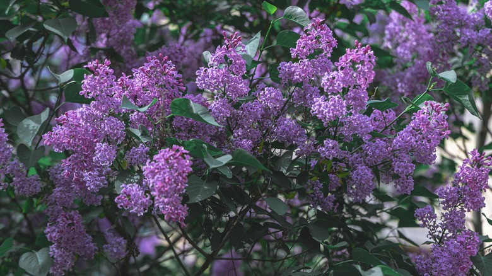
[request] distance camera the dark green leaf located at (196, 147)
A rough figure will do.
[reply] ~1.05m
